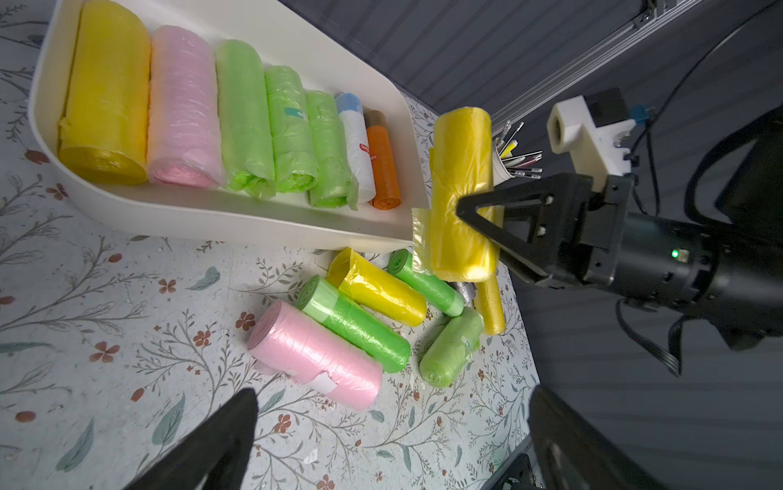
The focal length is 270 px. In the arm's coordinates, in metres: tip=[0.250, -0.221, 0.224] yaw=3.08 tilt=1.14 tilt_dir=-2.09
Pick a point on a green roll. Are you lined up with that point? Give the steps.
Green roll: pixel (322, 301)
Spot straight below the gripper: (218, 401)
Offset right in the picture ~ 0.063 m
Offset up in the picture ~ 0.083 m
Picture right, in the arm's axes = (cos(yaw), sin(yaw)) = (cos(3.08), sin(3.08)) = (-0.998, 0.062)
Picture up, in the arm's axes = (-sin(yaw), cos(yaw)) = (-0.062, -0.998)
Move = offset right * picture right + offset up * picture up = 0.063 * (-0.998, 0.062) + 0.083 * (-0.062, -0.998) = (-0.068, -0.079) m
New position = tip + move = (0.250, -0.221) + (-0.068, -0.079) = (0.182, -0.300) m
Length of the move = sqrt((-0.068)**2 + (-0.079)**2) = 0.104 m
Lined up (within 0.02 m)? 0.104 >= 0.02, so no
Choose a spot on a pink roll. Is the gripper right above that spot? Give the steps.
Pink roll: pixel (295, 346)
Spot straight below the gripper: (218, 401)
Offset right in the picture ~ 0.038 m
Offset up in the picture ~ 0.040 m
Picture right, in the arm's axes = (cos(yaw), sin(yaw)) = (cos(3.08), sin(3.08)) = (-0.998, 0.062)
Picture up, in the arm's axes = (-sin(yaw), cos(yaw)) = (-0.062, -0.998)
Move = offset right * picture right + offset up * picture up = 0.038 * (-0.998, 0.062) + 0.040 * (-0.062, -0.998) = (-0.040, -0.038) m
New position = tip + move = (0.250, -0.221) + (-0.040, -0.038) = (0.210, -0.259) m
Length of the move = sqrt((-0.040)**2 + (-0.038)**2) = 0.055 m
Lined up (within 0.02 m)? 0.055 >= 0.02, so no
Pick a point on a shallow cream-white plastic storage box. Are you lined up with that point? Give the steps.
Shallow cream-white plastic storage box: pixel (142, 210)
Spot straight below the gripper: (218, 401)
Offset right in the picture ~ -0.089 m
Offset up in the picture ~ 0.102 m
Picture right, in the arm's axes = (cos(yaw), sin(yaw)) = (cos(3.08), sin(3.08)) = (-0.998, 0.062)
Picture up, in the arm's axes = (-sin(yaw), cos(yaw)) = (-0.062, -0.998)
Move = offset right * picture right + offset up * picture up = -0.089 * (-0.998, 0.062) + 0.102 * (-0.062, -0.998) = (0.082, -0.107) m
New position = tip + move = (0.250, -0.221) + (0.082, -0.107) = (0.332, -0.328) m
Length of the move = sqrt(0.082**2 + (-0.107)**2) = 0.135 m
Lined up (within 0.02 m)? 0.135 >= 0.02, so no
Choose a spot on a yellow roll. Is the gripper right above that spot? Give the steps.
Yellow roll: pixel (368, 284)
Spot straight below the gripper: (218, 401)
Offset right in the picture ~ 0.116 m
Offset up in the picture ~ 0.112 m
Picture right, in the arm's axes = (cos(yaw), sin(yaw)) = (cos(3.08), sin(3.08)) = (-0.998, 0.062)
Picture up, in the arm's axes = (-sin(yaw), cos(yaw)) = (-0.062, -0.998)
Move = offset right * picture right + offset up * picture up = 0.116 * (-0.998, 0.062) + 0.112 * (-0.062, -0.998) = (-0.123, -0.105) m
New position = tip + move = (0.250, -0.221) + (-0.123, -0.105) = (0.127, -0.326) m
Length of the move = sqrt((-0.123)**2 + (-0.105)**2) = 0.162 m
Lined up (within 0.02 m)? 0.162 >= 0.02, so no
